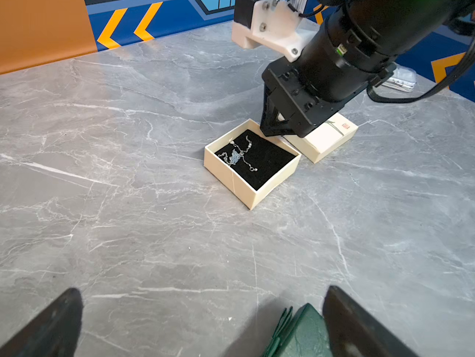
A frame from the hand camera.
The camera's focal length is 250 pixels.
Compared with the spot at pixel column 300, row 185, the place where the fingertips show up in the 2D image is lower.
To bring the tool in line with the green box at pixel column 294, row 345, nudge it right.
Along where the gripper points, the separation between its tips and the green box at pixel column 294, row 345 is 0.040 m.
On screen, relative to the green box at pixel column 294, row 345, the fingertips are higher.
